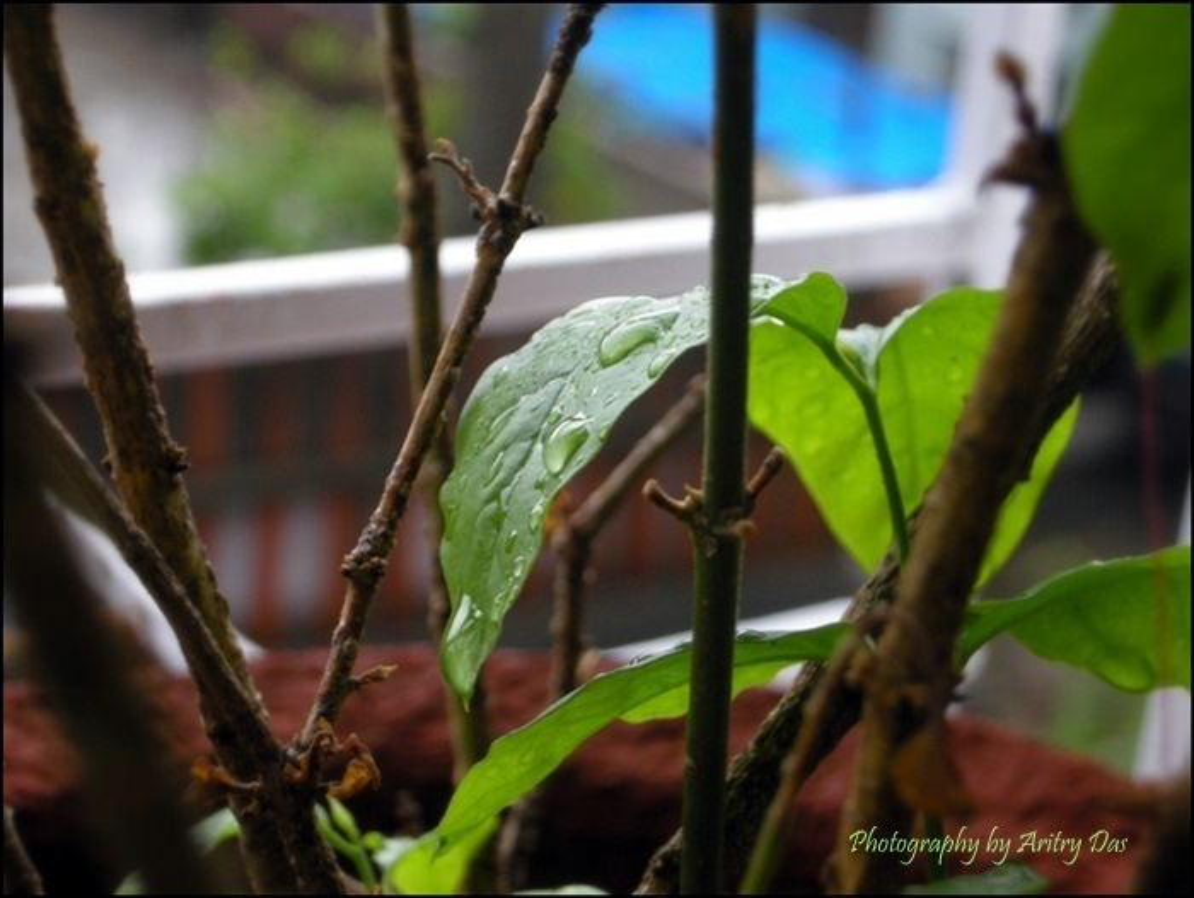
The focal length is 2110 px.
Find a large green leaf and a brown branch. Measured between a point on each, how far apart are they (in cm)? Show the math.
Large green leaf: pixel (546, 446), depth ≈ 32.3 cm
Brown branch: pixel (147, 569), depth ≈ 30.3 cm
Gap across the image ≈ 5.9 cm
Depth gap = 32.3 − 30.3 = 2.0 cm
Distance = √(gap across the image² + depth gap²) = √(5.9² + 2.0²) = 6.2 cm
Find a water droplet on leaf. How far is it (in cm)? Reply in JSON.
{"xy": [633, 335], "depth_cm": 33.4}
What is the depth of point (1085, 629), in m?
0.35
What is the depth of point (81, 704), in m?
0.27
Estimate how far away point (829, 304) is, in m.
0.36
